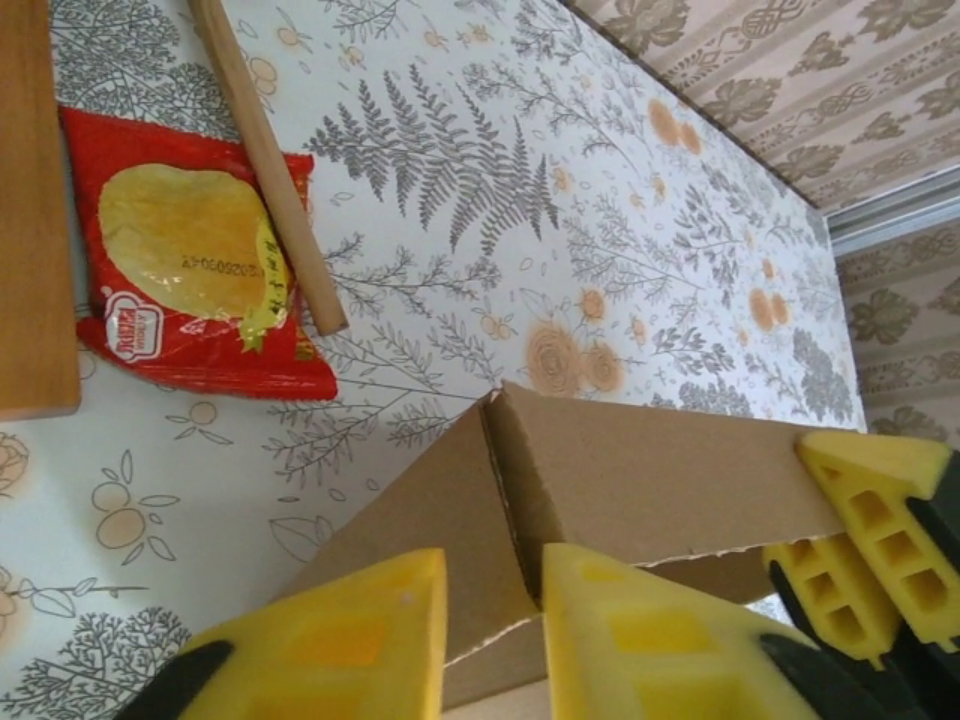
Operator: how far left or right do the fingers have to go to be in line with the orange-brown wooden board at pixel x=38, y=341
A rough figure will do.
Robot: left 0.12 m
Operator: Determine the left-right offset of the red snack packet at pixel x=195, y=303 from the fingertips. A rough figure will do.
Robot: left 0.09 m
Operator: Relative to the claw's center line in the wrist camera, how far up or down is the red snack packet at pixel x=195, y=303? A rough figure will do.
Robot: up 0.01 m
